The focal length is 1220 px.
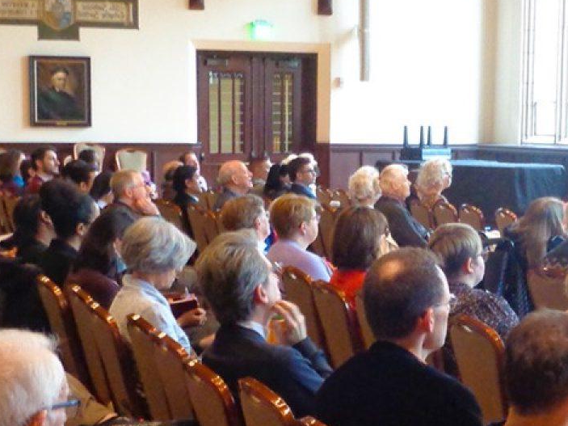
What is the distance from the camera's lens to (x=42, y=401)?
209cm

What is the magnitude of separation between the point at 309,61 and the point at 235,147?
4.77 feet

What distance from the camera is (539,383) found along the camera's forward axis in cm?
201

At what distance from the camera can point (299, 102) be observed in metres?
15.7

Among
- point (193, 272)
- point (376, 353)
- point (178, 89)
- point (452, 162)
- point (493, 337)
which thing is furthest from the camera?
point (178, 89)

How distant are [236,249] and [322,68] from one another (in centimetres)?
1224

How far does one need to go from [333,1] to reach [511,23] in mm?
2346

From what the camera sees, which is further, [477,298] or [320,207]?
[320,207]

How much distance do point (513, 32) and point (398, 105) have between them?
175 cm

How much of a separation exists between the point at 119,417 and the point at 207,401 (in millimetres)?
393

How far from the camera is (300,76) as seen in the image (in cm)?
1567

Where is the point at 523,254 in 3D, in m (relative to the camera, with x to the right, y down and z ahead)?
(1.14, 0.20, 5.74)

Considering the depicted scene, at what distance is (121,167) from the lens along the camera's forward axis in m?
14.5

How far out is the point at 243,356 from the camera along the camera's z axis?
3266 mm

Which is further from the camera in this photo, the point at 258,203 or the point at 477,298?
the point at 258,203

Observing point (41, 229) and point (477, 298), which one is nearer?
point (477, 298)

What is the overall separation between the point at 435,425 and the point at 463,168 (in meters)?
9.37

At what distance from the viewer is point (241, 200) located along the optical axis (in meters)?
6.00

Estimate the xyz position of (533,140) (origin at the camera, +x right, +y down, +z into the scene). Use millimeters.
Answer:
(3197, -934, 15482)

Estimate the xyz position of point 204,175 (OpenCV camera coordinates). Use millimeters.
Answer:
(-996, -476, 15495)

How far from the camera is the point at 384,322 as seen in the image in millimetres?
2853

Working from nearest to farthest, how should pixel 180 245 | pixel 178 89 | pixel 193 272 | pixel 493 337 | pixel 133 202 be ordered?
pixel 493 337
pixel 180 245
pixel 193 272
pixel 133 202
pixel 178 89

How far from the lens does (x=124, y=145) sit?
14763 millimetres
